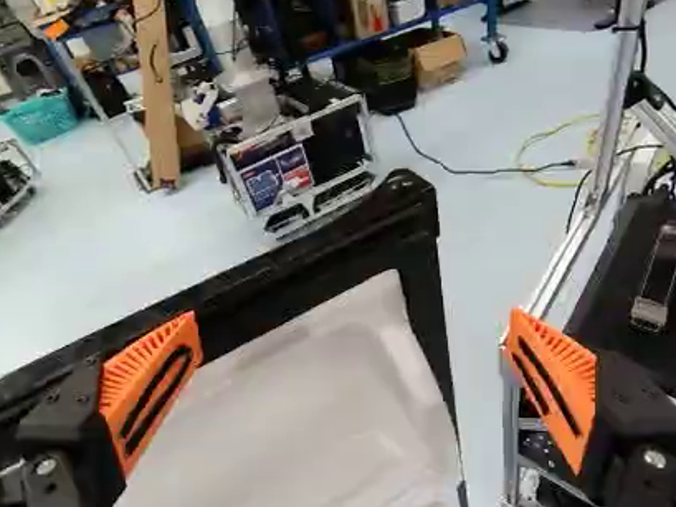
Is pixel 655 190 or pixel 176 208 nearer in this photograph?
pixel 655 190

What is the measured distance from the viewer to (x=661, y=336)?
407 millimetres

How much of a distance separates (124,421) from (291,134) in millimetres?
1334

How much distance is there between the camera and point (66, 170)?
2939mm

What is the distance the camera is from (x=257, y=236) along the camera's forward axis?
168.7cm

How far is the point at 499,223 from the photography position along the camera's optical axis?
138.4cm

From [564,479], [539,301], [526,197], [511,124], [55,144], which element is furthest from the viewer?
[55,144]

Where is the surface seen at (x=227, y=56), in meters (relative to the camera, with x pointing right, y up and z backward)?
(-0.380, 0.677, -1.333)

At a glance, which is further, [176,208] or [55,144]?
[55,144]

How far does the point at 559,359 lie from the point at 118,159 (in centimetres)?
327.9

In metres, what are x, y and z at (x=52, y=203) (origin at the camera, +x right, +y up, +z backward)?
(-1.798, 0.316, -2.521)

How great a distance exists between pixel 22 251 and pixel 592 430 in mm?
2634

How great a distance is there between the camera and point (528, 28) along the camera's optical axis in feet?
9.493

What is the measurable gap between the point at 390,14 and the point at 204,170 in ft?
4.703

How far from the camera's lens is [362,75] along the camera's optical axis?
2294 millimetres

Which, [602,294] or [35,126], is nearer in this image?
[602,294]

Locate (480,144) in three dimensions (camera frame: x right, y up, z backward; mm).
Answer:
(669, 515, -1807)

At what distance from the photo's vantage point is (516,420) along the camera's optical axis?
48.6cm

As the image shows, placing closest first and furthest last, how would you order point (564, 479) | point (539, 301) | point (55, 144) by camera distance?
point (539, 301) < point (564, 479) < point (55, 144)

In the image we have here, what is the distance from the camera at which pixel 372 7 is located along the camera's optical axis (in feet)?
6.908

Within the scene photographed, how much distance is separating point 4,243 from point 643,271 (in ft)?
9.358

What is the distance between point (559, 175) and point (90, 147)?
11.240 ft

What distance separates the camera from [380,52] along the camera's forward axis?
2.308 metres
